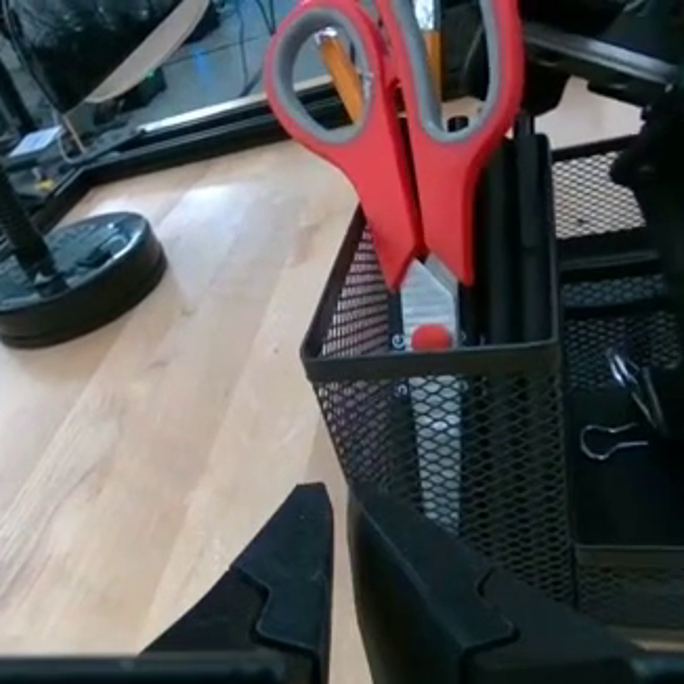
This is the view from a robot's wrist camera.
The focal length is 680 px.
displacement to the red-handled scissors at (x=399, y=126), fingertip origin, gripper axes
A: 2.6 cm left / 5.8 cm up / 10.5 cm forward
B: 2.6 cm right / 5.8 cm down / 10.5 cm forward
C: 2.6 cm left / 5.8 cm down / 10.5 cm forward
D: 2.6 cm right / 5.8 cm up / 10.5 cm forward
D: 2.6 cm right / 5.8 cm up / 10.5 cm forward
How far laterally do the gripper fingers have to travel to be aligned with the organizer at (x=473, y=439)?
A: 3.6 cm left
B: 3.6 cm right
B: 3.6 cm right
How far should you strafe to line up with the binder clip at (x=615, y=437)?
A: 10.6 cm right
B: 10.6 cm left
A: 10.6 cm right
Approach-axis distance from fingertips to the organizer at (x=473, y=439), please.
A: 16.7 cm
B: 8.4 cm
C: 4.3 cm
C: 4.3 cm
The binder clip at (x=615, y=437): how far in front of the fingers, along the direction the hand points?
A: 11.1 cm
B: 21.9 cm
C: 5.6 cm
A: 11.1 cm
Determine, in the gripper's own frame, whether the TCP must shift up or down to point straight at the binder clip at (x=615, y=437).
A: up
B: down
B: down
